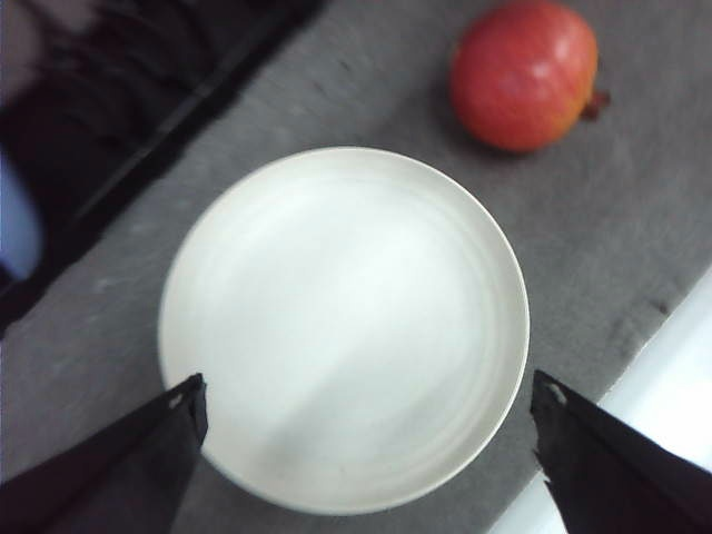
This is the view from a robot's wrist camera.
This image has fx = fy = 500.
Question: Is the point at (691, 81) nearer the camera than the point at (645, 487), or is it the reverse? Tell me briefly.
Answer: The point at (645, 487), it seems.

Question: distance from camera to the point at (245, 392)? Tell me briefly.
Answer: 28.3 cm, roughly.

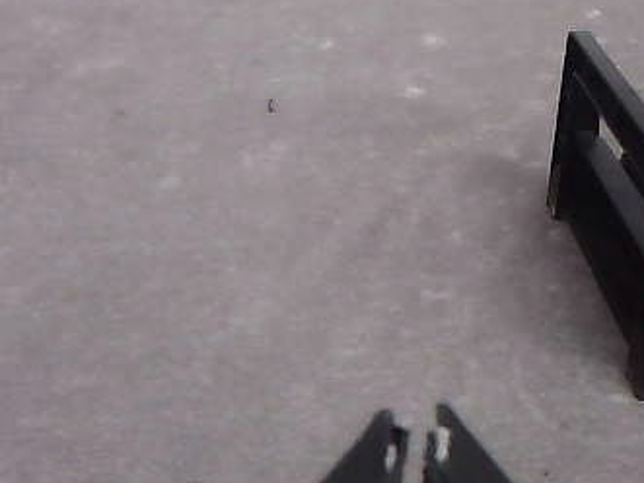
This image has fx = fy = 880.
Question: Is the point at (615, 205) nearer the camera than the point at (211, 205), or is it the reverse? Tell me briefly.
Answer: The point at (615, 205), it seems.

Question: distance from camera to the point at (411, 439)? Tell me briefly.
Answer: 11.3 cm, roughly.

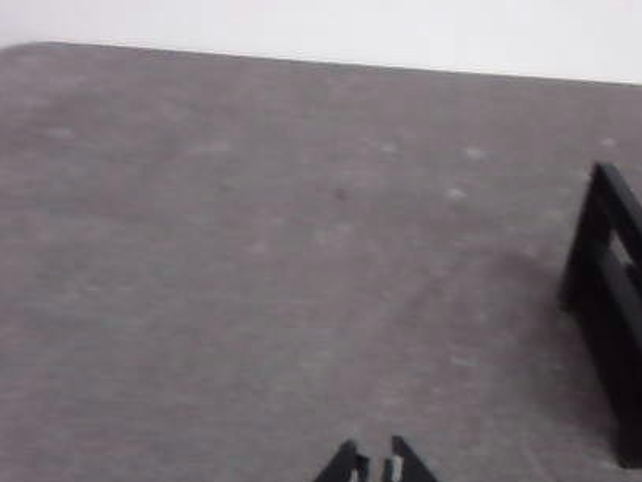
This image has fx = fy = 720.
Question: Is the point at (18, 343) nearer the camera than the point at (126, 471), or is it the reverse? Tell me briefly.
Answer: The point at (126, 471), it seems.

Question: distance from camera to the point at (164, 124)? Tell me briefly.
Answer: 57.1 cm, roughly.

